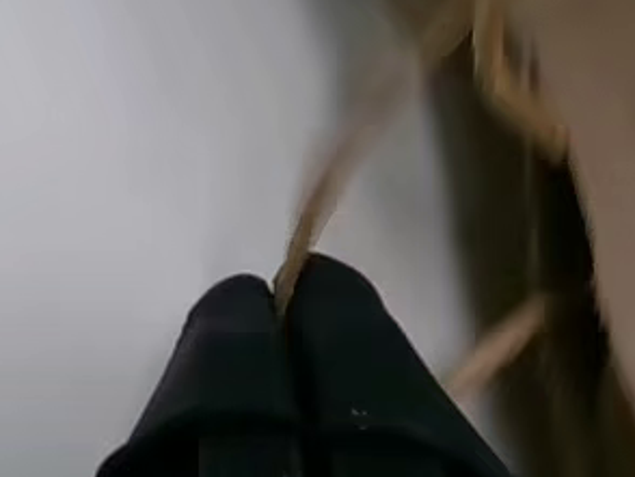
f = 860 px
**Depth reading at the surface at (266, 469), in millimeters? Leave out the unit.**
63

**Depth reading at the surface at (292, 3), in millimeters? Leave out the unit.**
157

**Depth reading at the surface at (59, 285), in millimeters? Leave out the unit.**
117

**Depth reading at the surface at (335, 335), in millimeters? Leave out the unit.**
78

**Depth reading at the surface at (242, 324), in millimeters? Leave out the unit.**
78

